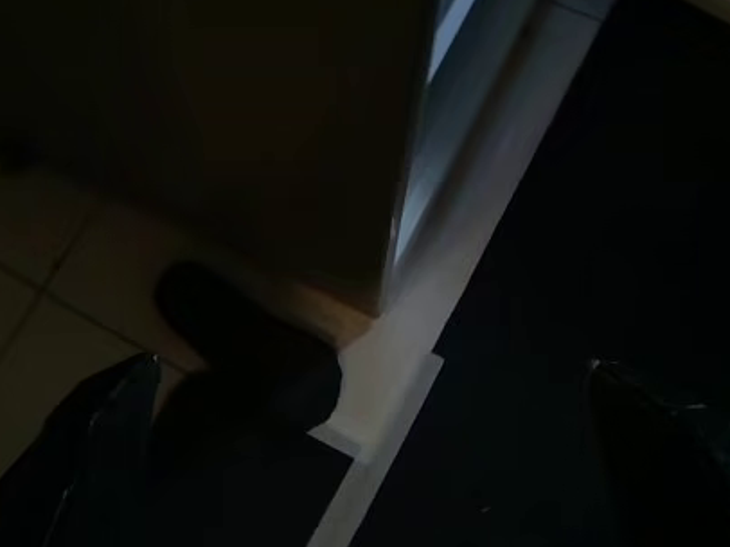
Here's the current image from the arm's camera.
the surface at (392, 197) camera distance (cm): 27.4
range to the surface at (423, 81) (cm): 20.7
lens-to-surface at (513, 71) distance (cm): 48.0
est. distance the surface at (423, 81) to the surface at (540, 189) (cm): 26.7
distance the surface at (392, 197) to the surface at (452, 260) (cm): 17.9
